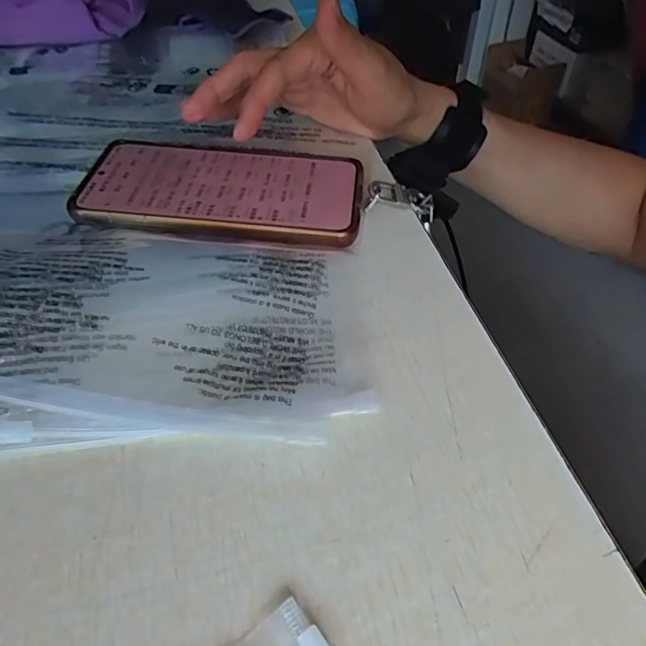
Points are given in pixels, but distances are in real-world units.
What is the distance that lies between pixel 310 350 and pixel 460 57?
2.023 metres

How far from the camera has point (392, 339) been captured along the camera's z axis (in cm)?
24.5

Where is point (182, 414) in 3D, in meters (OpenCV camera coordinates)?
(-0.056, 0.037, 0.209)

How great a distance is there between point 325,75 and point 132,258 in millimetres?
169

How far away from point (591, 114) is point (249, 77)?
5.536 ft

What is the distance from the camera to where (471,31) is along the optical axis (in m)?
1.872

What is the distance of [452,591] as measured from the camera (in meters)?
0.173

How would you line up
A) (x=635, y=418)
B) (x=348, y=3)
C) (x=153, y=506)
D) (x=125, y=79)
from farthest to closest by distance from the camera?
(x=348, y=3)
(x=635, y=418)
(x=125, y=79)
(x=153, y=506)

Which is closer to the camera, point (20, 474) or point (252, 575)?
point (252, 575)

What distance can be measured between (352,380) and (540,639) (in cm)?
11.1

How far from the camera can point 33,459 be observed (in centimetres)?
20.7

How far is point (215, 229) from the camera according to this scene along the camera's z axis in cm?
28.5

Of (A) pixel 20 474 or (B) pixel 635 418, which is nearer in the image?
(A) pixel 20 474

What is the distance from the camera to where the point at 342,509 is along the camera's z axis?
7.54 inches

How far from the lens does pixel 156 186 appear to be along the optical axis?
300mm

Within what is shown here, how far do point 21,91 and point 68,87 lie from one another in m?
0.036

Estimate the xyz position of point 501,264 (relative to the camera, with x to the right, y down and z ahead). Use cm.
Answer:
(33.4, -11.0, 97.5)

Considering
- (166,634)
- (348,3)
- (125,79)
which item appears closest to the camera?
(166,634)

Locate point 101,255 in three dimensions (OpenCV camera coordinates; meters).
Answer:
(-0.110, -0.033, 0.257)

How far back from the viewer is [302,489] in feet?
0.646

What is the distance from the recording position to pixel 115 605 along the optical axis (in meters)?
0.172

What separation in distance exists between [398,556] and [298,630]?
0.136ft

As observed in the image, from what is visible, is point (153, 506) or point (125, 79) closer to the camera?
point (153, 506)
